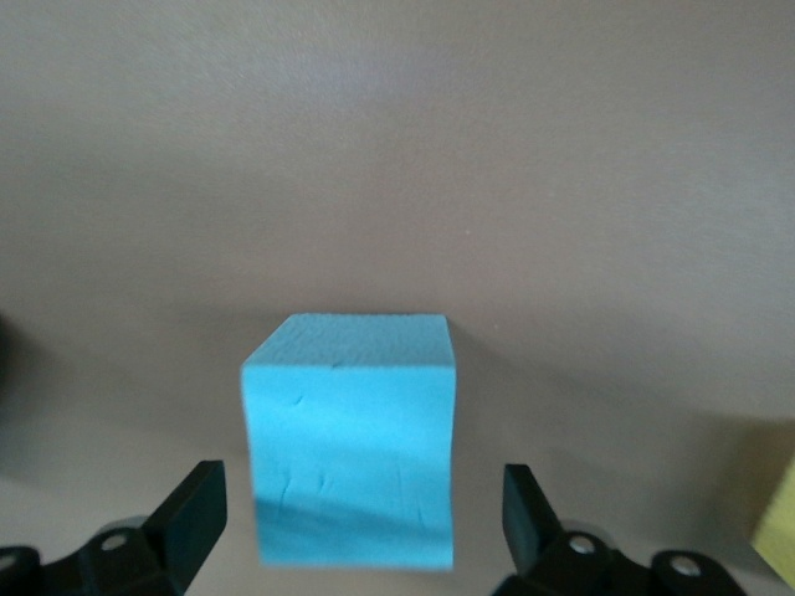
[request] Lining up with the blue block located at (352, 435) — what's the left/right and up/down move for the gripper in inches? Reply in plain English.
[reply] 0.1 inches left and 1.0 inches up in the end effector's frame.
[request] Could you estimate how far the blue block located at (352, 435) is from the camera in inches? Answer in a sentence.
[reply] I'd say 5.2 inches.
